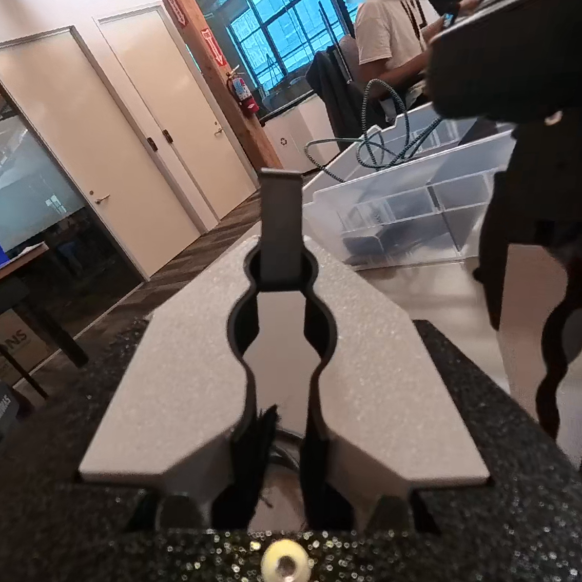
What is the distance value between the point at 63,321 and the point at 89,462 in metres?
4.178

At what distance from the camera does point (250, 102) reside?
139.45 inches

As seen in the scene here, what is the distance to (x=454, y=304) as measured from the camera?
1.069 feet

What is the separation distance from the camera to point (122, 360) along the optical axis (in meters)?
0.083

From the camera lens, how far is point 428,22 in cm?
236.1

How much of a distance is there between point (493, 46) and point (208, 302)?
3.66 inches

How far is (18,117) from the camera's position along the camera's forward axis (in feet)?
11.621

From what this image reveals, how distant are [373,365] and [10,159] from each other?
433.4 cm

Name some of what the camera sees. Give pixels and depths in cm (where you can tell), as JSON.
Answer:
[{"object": "teal braided cable", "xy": [386, 135]}, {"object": "flat dark grey USB hub", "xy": [282, 210], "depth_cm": 10.7}]

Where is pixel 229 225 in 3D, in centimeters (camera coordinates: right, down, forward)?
(-68.2, -73.8, 455.9)

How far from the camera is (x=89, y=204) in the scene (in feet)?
12.654

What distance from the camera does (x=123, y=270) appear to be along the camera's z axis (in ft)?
13.592

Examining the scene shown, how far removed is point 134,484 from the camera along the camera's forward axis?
0.063 metres

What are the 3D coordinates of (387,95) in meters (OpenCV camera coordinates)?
(0.436, -0.883, 1.853)

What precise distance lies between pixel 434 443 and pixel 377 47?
6.975ft
